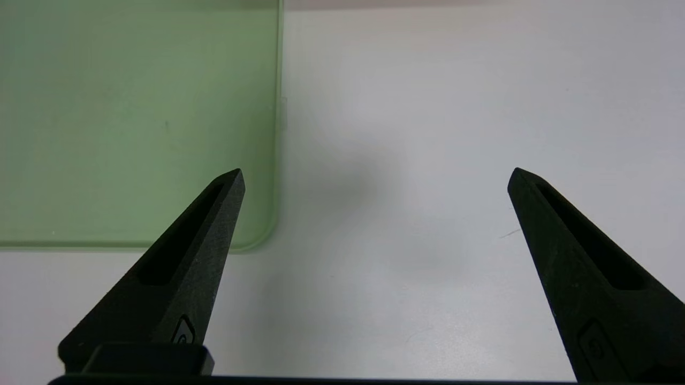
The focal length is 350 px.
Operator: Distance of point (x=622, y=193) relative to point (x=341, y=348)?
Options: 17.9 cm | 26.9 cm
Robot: 26.9 cm
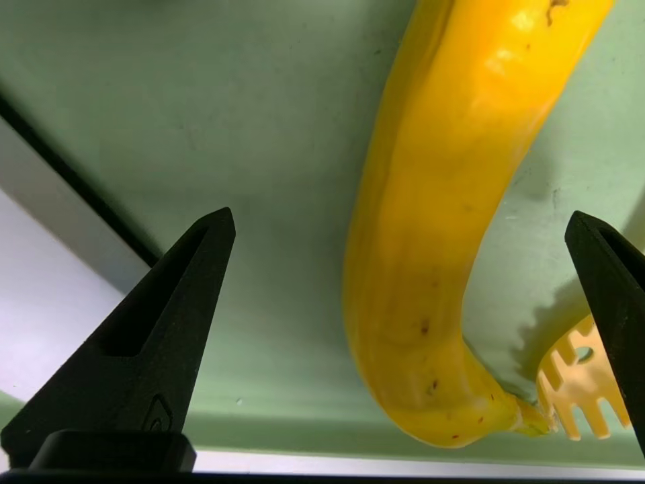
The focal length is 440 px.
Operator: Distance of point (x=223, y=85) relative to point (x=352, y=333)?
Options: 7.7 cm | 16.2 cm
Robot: 7.7 cm
